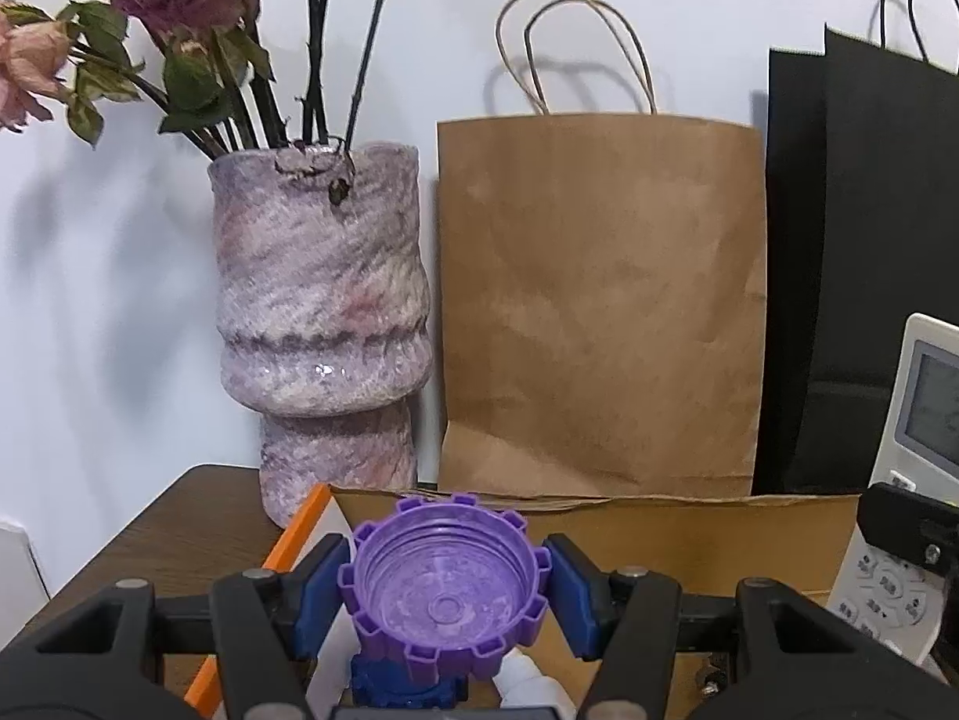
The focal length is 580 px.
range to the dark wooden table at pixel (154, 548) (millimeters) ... 348
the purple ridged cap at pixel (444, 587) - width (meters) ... 0.048
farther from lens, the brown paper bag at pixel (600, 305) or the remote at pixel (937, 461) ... brown paper bag
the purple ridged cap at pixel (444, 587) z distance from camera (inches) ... 5.5
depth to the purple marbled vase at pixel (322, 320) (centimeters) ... 29.5
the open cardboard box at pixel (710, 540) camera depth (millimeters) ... 283
